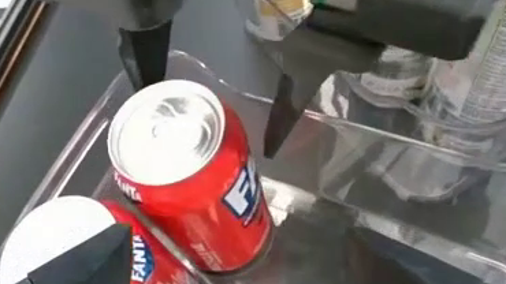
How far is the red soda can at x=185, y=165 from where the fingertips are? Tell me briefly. 76mm away.
